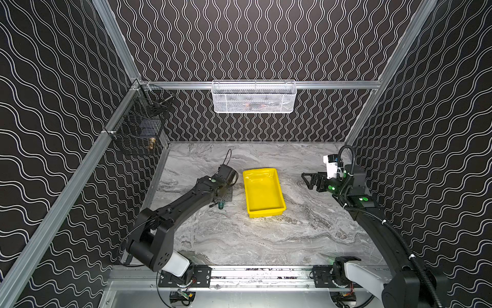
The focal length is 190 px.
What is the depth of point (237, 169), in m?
1.095
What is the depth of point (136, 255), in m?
0.448
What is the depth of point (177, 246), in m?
0.840
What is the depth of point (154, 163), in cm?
114.1
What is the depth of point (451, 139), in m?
1.089
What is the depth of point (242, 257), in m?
0.810
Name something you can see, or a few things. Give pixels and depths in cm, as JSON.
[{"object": "aluminium left side rail", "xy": [93, 166], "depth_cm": 63.7}, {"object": "aluminium left corner post", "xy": [108, 17], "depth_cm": 72.2}, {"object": "aluminium horizontal back rail", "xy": [143, 85], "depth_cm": 92.6}, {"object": "aluminium frame corner post", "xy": [410, 27], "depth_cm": 76.2}, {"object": "black wire basket", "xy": [140, 125], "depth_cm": 93.0}]
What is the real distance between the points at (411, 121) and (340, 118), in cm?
38.7
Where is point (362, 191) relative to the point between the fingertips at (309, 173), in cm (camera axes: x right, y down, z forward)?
10.7, 4.6, -19.6
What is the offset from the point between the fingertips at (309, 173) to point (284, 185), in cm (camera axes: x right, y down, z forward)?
-6.5, 7.7, 21.7
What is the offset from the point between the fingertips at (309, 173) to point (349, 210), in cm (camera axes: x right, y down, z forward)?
5.0, 10.1, -22.6
